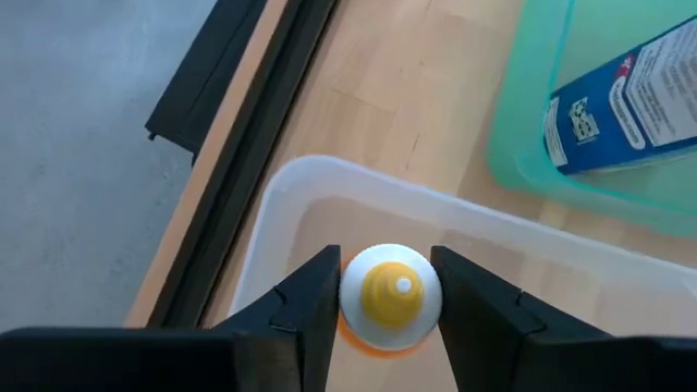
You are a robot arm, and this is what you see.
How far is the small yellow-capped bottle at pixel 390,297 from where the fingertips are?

It's 26 millimeters.

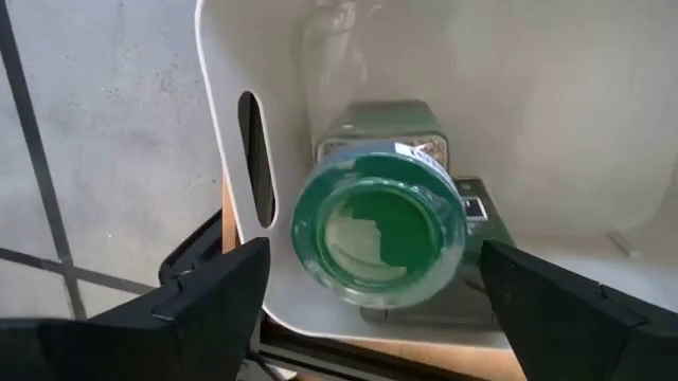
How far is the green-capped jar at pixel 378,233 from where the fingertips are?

It's 26 millimeters.

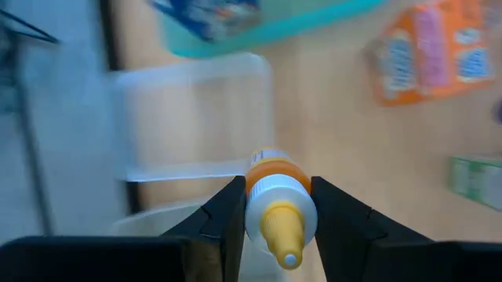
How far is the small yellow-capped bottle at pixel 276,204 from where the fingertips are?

It's 20 millimeters.

